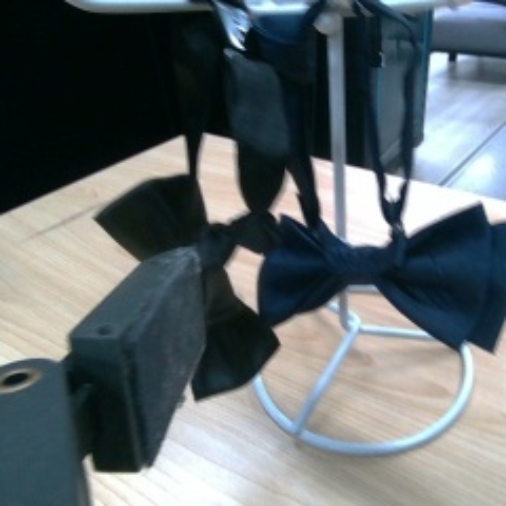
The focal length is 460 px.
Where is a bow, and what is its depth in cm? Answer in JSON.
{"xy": [152, 220], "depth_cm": 17.8}
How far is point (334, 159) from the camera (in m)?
0.217
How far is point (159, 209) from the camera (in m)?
0.179
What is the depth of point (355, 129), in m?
1.510
